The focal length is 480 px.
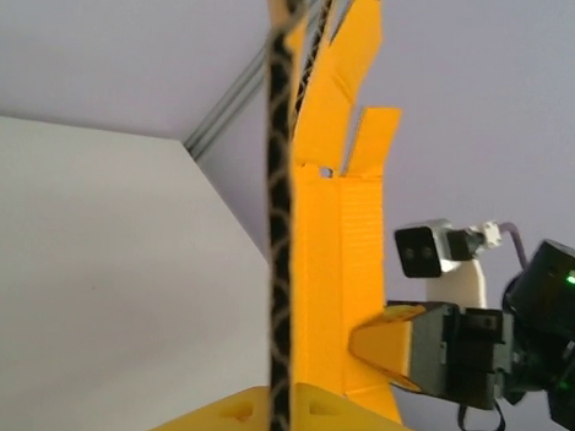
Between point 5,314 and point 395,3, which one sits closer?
point 5,314

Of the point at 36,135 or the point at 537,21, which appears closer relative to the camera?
the point at 36,135

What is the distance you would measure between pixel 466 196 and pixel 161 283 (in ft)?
1.580

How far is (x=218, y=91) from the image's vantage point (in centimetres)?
83.1

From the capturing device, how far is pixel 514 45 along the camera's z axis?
27.96 inches

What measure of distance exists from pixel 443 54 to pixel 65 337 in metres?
0.655

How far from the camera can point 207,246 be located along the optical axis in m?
0.718

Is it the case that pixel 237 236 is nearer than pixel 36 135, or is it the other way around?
pixel 36 135

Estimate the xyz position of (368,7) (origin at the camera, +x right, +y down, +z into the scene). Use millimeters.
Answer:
(36, -94, 221)

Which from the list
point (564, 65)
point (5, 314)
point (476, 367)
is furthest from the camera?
point (564, 65)

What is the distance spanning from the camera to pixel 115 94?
2.246 ft

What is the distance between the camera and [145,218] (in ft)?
2.142

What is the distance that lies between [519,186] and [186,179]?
0.524 m

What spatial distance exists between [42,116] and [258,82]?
372 mm

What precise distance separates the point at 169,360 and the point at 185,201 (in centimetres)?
30.5

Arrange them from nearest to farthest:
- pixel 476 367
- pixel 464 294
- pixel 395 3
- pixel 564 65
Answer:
pixel 476 367 < pixel 464 294 < pixel 564 65 < pixel 395 3

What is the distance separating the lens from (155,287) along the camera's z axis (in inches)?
22.65

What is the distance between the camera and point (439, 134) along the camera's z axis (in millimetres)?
767

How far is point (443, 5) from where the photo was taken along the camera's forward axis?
2.449 ft

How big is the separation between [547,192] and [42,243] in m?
0.676

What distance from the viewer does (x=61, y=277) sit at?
0.487 m

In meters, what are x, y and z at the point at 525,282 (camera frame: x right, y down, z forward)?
(0.178, 0.050, 0.361)

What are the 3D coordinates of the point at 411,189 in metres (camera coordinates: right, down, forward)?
(0.202, -0.043, 0.795)
